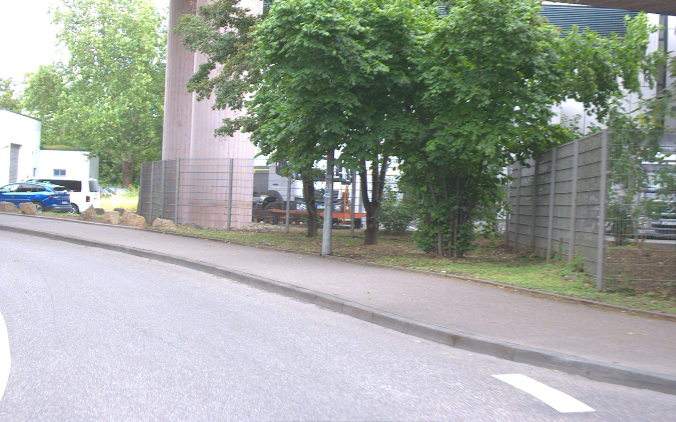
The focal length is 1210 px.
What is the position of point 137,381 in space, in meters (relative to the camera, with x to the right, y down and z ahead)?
(-1.55, 1.37, 9.47)

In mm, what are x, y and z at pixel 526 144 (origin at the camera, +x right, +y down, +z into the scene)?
(3778, -1226, 23851)

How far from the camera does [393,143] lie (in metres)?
21.8

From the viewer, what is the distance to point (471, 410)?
27.0 feet

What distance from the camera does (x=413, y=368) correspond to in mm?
10142

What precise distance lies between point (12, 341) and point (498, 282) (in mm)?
7997

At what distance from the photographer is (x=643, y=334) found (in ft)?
38.4

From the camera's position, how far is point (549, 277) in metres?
18.3

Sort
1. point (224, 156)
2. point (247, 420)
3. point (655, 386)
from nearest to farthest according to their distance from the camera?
point (247, 420)
point (655, 386)
point (224, 156)

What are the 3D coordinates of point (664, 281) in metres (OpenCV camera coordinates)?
(4.56, 1.02, 16.71)

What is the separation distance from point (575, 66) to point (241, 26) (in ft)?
34.1

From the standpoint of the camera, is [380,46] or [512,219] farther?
[512,219]

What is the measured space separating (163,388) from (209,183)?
28035mm

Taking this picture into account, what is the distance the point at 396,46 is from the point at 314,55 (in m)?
1.63

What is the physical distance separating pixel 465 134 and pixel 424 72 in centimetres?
198

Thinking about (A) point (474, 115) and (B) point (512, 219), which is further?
(B) point (512, 219)

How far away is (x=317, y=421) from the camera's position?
7.94 meters

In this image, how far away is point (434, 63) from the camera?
20496 mm

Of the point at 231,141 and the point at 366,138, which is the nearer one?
the point at 366,138

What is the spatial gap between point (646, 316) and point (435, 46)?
807 cm

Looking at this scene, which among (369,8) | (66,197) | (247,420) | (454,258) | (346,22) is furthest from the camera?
(66,197)

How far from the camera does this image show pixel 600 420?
791 centimetres

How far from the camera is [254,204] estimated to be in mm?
37112
